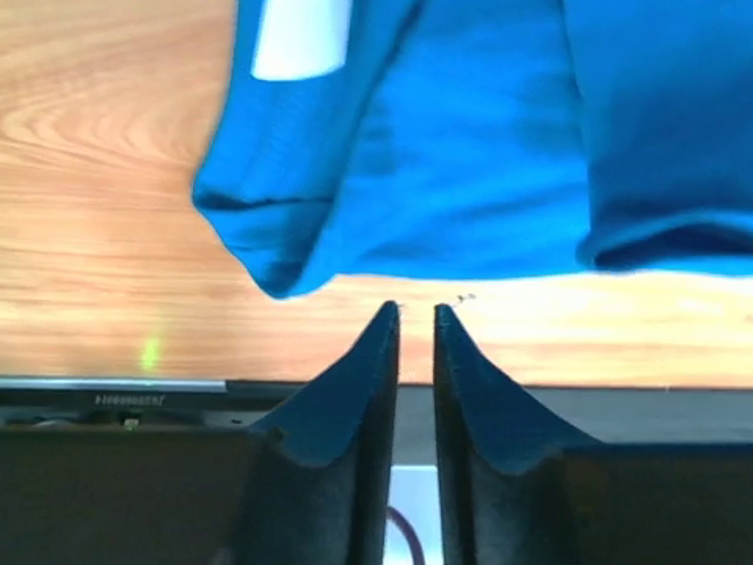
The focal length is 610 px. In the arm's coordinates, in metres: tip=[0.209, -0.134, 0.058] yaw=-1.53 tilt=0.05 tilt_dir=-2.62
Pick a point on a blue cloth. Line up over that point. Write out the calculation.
Blue cloth: pixel (634, 61)
Spot straight below the gripper: (413, 190)
Offset right in the picture: about 0.052 m
Offset up in the picture: about 0.044 m
Picture right, in the arm's axes = (cos(yaw), sin(yaw)) = (cos(-1.53), sin(-1.53)) = (0.041, -0.999)
Picture up, in the arm's axes = (-sin(yaw), cos(yaw)) = (0.999, 0.041)
Move = offset right * picture right + offset up * picture up = 0.052 * (0.041, -0.999) + 0.044 * (0.999, 0.041) = (0.046, -0.050) m
Target = tip + move = (0.209, -0.134) + (0.046, -0.050) = (0.255, -0.184) m
Length of the move = sqrt(0.046^2 + (-0.050)^2) = 0.068 m
Already lined up (within 0.02 m)? 0.068 >= 0.02, so no
